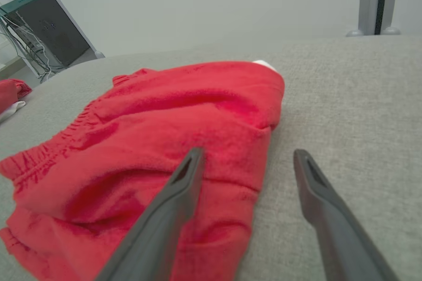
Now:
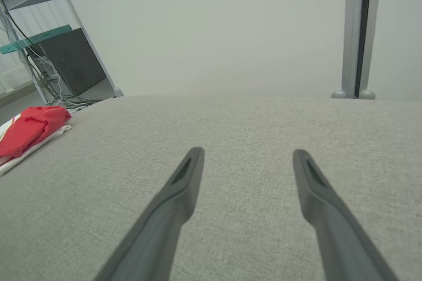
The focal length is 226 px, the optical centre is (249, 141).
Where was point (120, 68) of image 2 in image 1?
[97, 28]
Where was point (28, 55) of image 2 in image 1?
[8, 25]
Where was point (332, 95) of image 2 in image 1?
[347, 35]
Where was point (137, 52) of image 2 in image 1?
[111, 6]
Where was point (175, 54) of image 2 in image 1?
[153, 3]
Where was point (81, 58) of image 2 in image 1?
[64, 23]
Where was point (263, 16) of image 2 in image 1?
out of view
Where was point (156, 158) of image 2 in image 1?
hidden
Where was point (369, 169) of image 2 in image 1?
out of view
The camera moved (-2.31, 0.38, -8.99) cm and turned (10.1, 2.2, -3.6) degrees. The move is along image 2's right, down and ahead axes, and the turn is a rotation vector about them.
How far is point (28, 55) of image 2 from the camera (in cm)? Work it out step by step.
Same point in image 1: (8, 25)
Lens distortion: too large to triangulate
Depth ≈ 145.3 cm
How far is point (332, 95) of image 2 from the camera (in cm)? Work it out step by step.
Same point in image 1: (347, 35)
Lens distortion: small
Without the rotation = (347, 35) rotated by (-10.1, -2.2, 3.6) degrees = (336, 87)
Parallax in y = 87 - 95 = -8 px, too small to triangulate
Depth ≈ 61.9 cm
